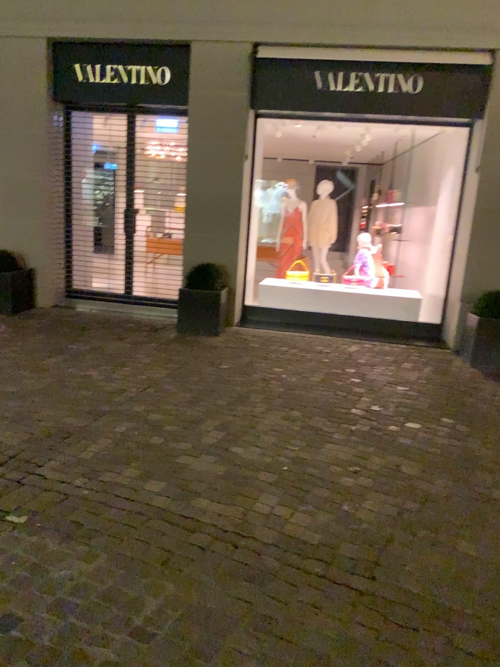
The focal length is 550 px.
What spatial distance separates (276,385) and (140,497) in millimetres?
1941

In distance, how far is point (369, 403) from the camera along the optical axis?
420 cm

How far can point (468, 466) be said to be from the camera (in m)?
3.25

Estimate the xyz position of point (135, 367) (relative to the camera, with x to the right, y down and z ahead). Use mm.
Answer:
(-965, 350, 4703)

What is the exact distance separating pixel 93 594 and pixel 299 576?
79 cm

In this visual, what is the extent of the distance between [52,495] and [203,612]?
1.10 m

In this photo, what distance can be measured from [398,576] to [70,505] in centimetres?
150

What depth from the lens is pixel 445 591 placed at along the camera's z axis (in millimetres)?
2174

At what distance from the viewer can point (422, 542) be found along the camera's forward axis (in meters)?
2.50

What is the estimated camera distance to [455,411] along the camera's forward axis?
412 centimetres

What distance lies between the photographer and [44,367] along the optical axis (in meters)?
4.56

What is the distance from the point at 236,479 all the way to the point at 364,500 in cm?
67

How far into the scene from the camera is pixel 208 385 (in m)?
4.37

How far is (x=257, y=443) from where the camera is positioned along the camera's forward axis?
3412 mm

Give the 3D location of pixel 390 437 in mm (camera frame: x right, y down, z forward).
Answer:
(923, 727, 3609)

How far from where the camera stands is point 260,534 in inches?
97.6

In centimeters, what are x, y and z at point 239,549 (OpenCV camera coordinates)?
(-4, 95, 235)

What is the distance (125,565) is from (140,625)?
347mm
